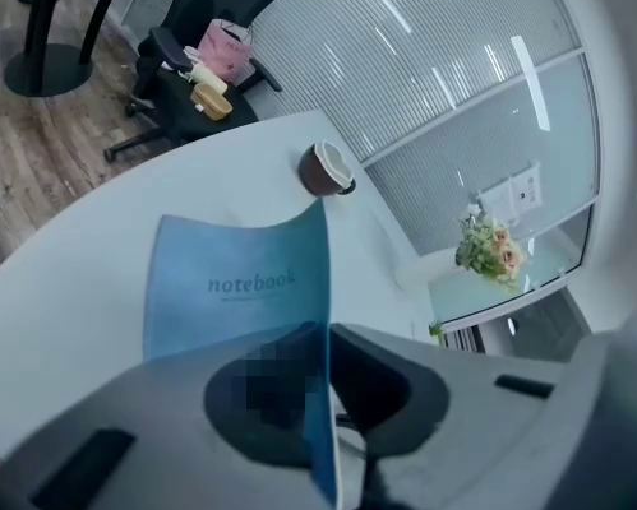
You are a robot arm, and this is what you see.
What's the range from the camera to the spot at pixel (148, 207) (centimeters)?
11.8 cm
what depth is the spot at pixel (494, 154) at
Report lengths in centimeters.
74.1 cm
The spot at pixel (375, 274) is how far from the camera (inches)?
16.9 in
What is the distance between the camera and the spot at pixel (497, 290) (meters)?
1.479 m
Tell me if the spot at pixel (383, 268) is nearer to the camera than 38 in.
Yes
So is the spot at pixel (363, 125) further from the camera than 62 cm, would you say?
Yes
